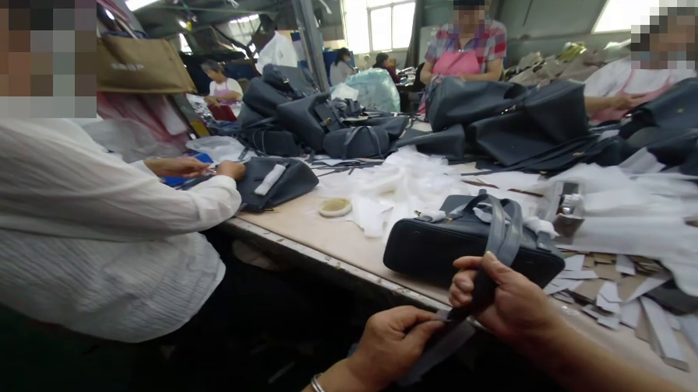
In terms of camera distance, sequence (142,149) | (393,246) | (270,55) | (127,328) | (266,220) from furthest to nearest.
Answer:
(270,55) > (142,149) > (266,220) > (127,328) > (393,246)

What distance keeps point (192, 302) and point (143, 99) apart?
1.140 meters

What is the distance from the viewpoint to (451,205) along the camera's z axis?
65.2cm

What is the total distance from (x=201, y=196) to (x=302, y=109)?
0.771 metres

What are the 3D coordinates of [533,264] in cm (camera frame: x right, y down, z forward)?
(27.0, 13.3, 31.4)

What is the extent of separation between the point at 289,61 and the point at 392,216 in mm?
1682

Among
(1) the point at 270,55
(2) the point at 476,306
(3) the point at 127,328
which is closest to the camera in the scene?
(2) the point at 476,306

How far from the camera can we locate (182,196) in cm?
48.1

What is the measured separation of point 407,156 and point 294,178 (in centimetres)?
46.1

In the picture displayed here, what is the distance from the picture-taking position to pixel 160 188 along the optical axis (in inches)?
17.71

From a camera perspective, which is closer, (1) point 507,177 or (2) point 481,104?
(1) point 507,177

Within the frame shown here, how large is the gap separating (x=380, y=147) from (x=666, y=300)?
961 mm

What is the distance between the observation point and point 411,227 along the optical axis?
1.311 ft

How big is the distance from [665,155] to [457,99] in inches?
25.69

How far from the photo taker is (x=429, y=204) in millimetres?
706

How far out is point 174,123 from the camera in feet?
3.799

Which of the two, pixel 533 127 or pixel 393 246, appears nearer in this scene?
pixel 393 246

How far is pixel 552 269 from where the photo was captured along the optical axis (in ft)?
1.013

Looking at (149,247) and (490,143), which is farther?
(490,143)

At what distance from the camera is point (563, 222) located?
0.448 m

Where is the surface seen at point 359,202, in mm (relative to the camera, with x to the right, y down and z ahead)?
(33, 29, 683)

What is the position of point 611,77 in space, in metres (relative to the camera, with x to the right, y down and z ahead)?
(1.350, -0.799, 1.247)

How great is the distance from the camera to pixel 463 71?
59.67 inches
